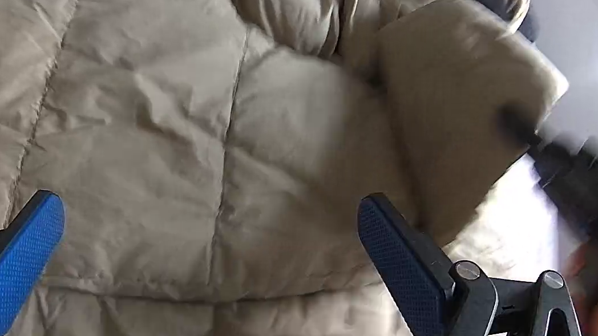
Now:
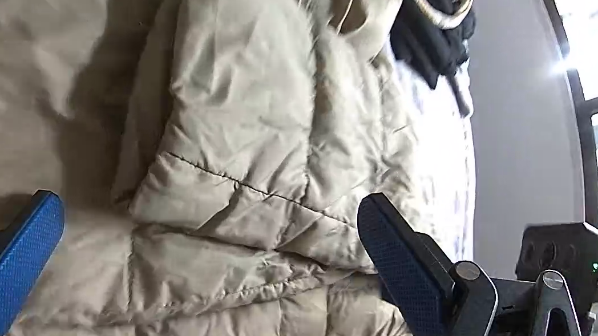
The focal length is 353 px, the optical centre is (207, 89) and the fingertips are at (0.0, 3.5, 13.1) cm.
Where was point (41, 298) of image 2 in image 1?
[135, 268]
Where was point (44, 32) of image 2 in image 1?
[141, 63]
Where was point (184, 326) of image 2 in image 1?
[257, 307]
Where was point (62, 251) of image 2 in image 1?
[156, 230]
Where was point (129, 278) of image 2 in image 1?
[211, 257]
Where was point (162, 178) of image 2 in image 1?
[239, 172]
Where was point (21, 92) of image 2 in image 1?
[126, 108]
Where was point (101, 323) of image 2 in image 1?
[185, 296]
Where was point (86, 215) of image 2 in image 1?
[177, 201]
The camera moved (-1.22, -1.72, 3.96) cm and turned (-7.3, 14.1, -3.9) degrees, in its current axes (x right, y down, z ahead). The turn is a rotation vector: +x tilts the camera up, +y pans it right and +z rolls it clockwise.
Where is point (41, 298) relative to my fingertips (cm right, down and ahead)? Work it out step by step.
In image 1: (135, 268)
Lens distortion: too large to triangulate
Estimated depth ≈ 11.1 cm
Right of the camera ≈ -6.6 cm
Down from the camera ≈ 8.4 cm
From the fingertips = (right, down, depth) - fingertips = (-6.6, 8.4, 11.1) - (0.0, 3.5, 13.1) = (-6.6, 4.9, -2.0) cm
If I closed now, would that point be between the fingertips? no
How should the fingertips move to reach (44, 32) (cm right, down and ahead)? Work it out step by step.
In image 1: (141, 63)
Lens distortion: too large to triangulate
Estimated depth ≈ 14.1 cm
Right of the camera ≈ -7.1 cm
Down from the camera ≈ -2.5 cm
From the fingertips = (right, down, depth) - fingertips = (-7.1, -2.5, 14.1) - (0.0, 3.5, 13.1) = (-7.1, -6.0, 1.0) cm
If I closed now, would that point be between the fingertips? no
